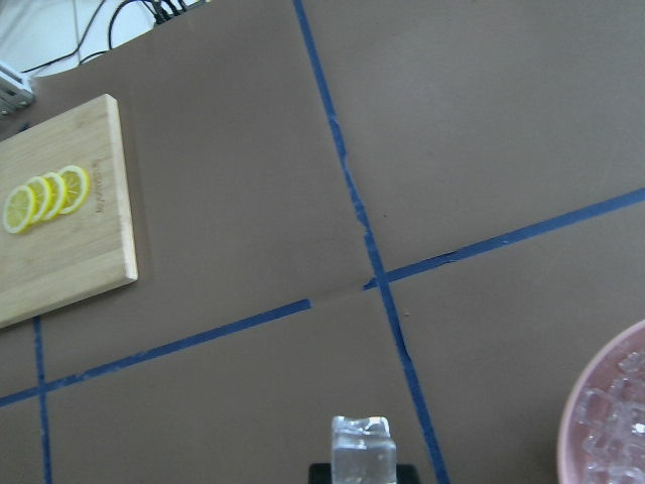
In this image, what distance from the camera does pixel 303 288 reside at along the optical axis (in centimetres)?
45.2

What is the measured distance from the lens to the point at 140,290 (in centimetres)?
50.6

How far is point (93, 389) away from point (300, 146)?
0.34m

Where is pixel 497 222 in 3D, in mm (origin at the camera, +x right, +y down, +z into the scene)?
(154, -16, 414)

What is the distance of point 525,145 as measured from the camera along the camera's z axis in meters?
0.42

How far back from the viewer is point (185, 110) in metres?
0.55

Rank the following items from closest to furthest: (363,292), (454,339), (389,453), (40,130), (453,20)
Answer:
(389,453)
(454,339)
(363,292)
(453,20)
(40,130)

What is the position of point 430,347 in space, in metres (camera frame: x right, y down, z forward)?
(0.093, 0.093, 0.404)

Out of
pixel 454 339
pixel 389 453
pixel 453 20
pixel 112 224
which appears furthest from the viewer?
pixel 112 224

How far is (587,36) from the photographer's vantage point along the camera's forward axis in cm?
43.1

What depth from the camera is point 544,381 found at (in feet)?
1.22

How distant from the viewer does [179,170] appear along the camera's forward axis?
1.743ft

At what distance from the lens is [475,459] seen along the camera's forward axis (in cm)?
37.2

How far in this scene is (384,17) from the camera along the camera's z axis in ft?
1.65

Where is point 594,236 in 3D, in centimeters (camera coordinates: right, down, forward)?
(22.5, -0.3, 38.8)

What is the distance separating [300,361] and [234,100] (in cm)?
30.1

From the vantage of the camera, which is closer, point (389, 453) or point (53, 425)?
point (389, 453)

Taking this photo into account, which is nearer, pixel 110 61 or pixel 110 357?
pixel 110 357

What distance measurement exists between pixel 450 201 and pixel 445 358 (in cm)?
14.2

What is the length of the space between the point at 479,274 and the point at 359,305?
110 mm

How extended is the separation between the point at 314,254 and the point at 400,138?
0.468ft

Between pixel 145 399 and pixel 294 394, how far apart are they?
161 mm

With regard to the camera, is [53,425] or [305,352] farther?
[53,425]
